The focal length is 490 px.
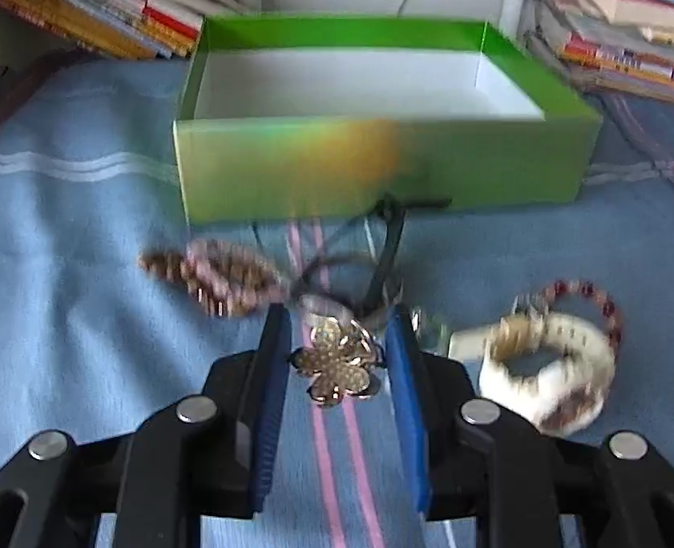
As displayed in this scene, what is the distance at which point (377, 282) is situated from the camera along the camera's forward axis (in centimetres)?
25.8

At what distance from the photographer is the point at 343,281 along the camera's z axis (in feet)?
0.913

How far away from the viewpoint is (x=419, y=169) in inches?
11.47

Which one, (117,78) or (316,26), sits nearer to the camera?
(316,26)

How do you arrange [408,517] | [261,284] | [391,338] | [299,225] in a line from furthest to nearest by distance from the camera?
1. [299,225]
2. [261,284]
3. [408,517]
4. [391,338]

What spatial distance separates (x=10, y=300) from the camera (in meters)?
0.244

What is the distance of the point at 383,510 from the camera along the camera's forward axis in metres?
0.187

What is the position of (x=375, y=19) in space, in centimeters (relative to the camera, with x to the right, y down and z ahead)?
(3.6, -23.1, 40.8)

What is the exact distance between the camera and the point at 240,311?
0.254 metres

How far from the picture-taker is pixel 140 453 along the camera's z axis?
0.069 meters

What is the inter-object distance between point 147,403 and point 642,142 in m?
0.481

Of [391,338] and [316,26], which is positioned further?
[316,26]

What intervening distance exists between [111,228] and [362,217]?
162 millimetres

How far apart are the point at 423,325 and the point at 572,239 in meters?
0.139

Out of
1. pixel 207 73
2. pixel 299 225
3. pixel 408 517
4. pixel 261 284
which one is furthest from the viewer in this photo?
pixel 207 73

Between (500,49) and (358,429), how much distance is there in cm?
36.8

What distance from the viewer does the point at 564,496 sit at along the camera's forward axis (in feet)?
0.223

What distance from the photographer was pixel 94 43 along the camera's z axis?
45.2 cm

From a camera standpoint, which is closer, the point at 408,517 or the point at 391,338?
the point at 391,338

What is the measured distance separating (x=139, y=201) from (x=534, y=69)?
0.324 m

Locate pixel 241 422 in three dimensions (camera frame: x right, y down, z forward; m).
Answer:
(-0.016, 0.026, 0.083)

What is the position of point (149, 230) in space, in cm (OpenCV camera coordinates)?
(-11.8, -2.5, 29.4)

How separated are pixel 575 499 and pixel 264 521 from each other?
0.476 feet
